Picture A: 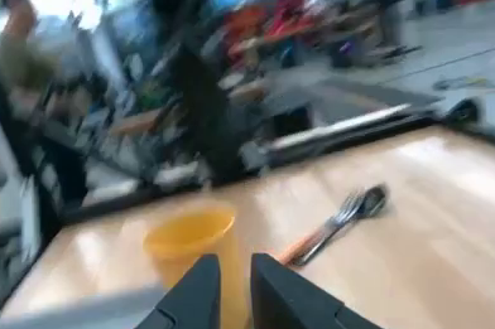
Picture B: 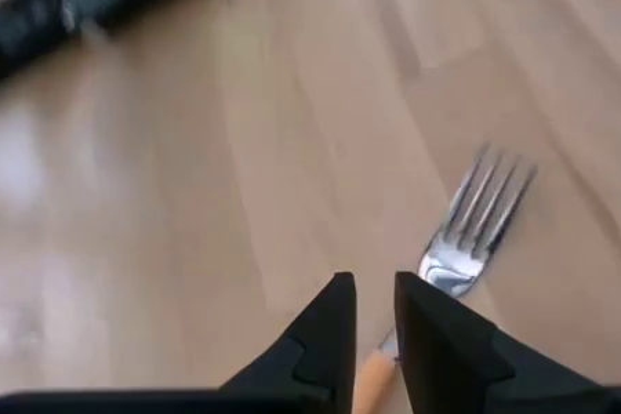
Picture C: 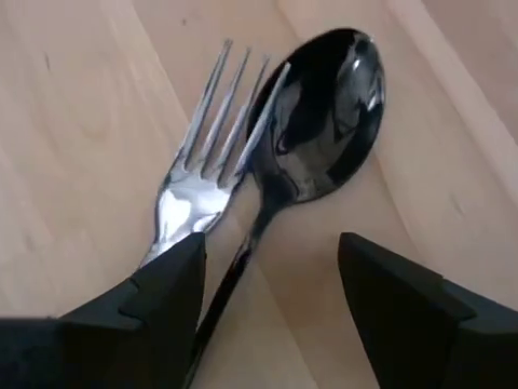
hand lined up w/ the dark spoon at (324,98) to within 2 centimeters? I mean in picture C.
Nope
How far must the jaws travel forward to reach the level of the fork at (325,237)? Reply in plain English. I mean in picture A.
Close to 34.6 centimeters.
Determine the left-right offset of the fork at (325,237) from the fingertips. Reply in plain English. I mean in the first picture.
My estimate is 13.5 centimeters right.
